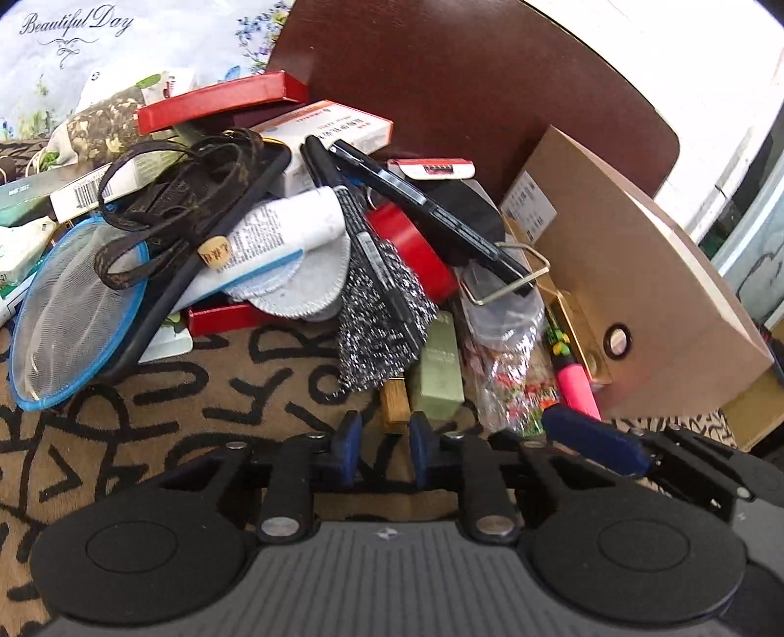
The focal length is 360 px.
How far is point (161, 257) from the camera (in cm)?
11.9
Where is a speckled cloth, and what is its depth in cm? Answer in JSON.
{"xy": [377, 328], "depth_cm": 16.4}
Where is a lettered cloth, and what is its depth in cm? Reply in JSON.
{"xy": [146, 431], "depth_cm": 12.2}
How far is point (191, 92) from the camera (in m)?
0.16
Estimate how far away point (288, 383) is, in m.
0.17
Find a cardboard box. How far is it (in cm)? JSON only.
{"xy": [651, 293], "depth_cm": 19.2}
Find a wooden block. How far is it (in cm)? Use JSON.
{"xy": [394, 401], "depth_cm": 17.1}
